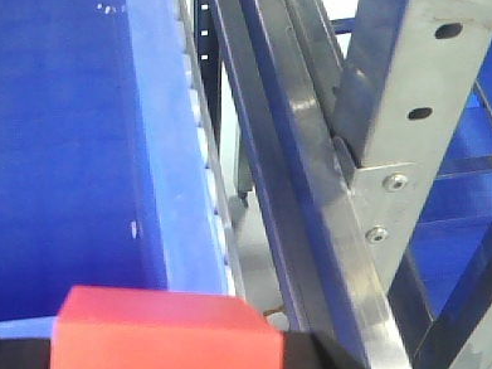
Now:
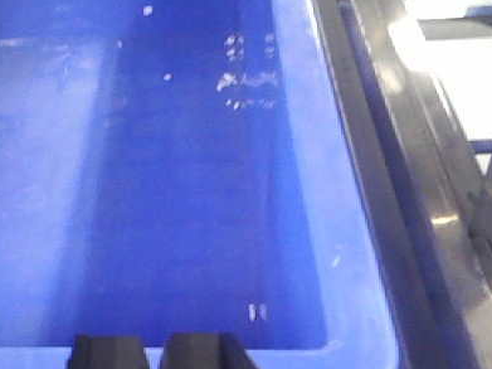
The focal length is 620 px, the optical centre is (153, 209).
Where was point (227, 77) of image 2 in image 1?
out of view
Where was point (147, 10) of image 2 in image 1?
out of view
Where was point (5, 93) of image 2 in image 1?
out of view
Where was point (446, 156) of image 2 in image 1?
[311, 53]
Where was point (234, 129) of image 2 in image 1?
[107, 36]
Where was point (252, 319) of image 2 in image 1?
[134, 236]
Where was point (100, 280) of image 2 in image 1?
out of view
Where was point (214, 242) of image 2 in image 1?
[93, 161]
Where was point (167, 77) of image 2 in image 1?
out of view
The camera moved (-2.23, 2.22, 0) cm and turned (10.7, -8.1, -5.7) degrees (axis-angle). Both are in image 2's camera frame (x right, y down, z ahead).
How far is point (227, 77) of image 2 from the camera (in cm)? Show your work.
Same point in image 1: out of view, so can't triangulate
Estimated depth ≈ 53.4 cm
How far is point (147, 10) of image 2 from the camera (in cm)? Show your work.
Same point in image 1: out of view, so can't triangulate
Estimated depth ≈ 57.6 cm
